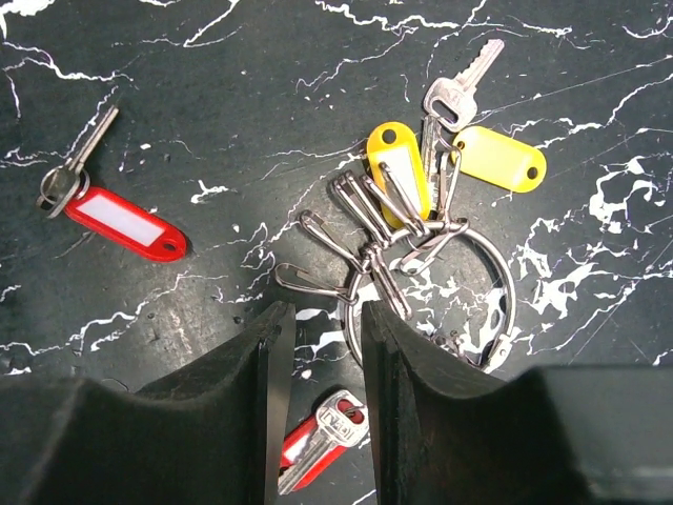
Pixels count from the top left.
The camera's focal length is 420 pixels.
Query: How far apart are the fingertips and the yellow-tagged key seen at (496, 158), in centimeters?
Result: 11.6 centimeters
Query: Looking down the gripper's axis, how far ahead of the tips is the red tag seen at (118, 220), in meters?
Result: 0.032 meters
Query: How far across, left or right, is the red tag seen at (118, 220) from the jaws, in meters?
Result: 0.077 meters to the left
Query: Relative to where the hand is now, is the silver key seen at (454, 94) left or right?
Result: right
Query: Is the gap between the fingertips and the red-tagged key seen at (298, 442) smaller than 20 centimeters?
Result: yes
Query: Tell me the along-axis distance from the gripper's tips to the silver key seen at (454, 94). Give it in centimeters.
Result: 10.0 centimeters
